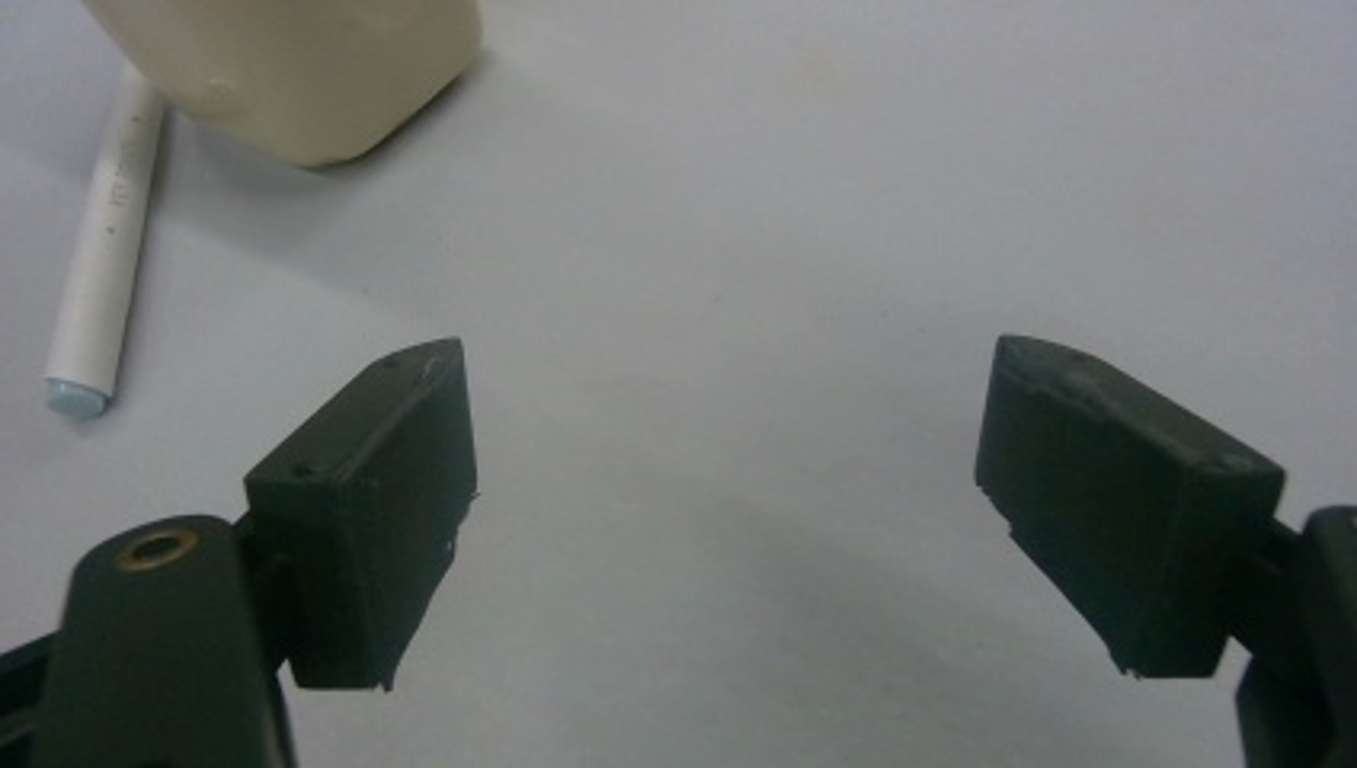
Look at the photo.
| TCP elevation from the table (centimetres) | 3.6 |
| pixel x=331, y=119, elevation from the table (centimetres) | 2.0 |
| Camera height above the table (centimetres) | 13.7 |
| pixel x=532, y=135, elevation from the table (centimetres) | 0.0 |
